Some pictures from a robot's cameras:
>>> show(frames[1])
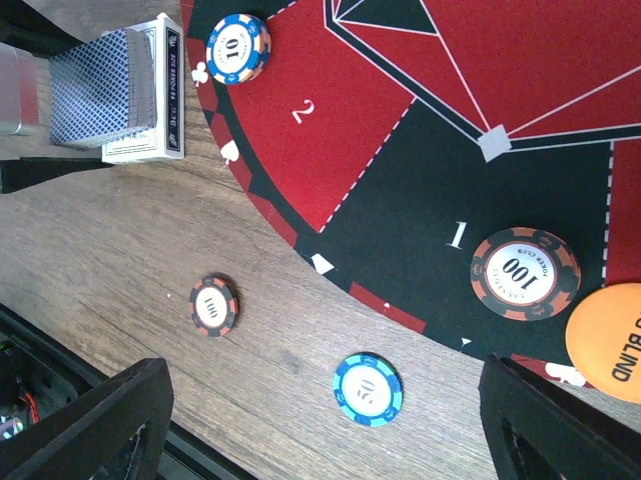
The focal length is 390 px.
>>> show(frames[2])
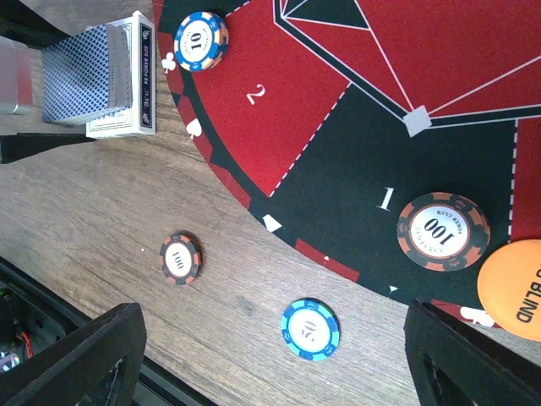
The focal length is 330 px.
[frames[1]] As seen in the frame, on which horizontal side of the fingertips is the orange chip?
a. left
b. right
b. right
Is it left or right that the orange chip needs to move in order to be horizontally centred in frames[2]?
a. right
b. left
b. left
